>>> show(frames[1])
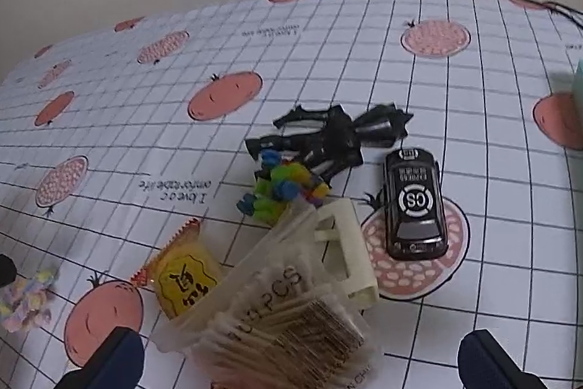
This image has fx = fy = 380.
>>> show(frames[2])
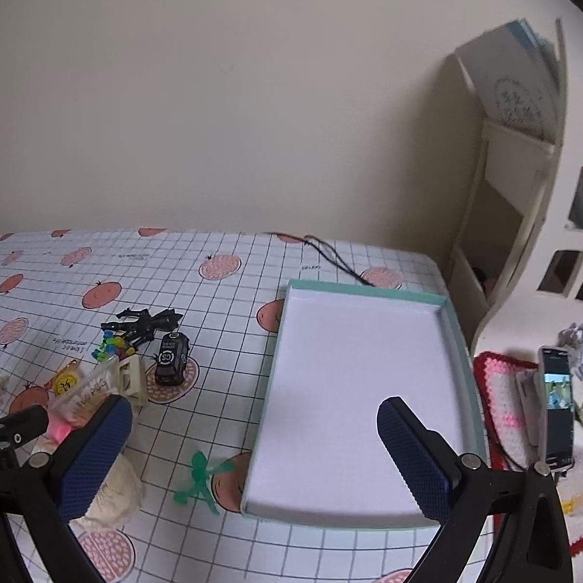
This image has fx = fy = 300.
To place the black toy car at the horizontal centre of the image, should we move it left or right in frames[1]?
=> Left
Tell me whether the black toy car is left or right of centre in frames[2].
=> Left
